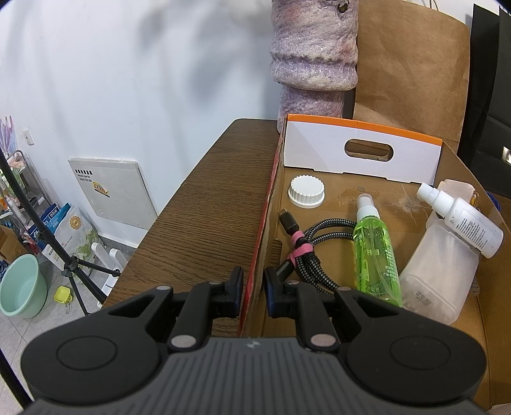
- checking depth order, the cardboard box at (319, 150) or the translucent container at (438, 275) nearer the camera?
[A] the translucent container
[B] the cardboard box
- A
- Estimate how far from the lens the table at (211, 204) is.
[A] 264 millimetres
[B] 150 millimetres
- A
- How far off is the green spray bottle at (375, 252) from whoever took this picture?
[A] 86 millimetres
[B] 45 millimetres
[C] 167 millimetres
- C
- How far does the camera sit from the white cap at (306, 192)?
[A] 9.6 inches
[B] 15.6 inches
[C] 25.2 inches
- A
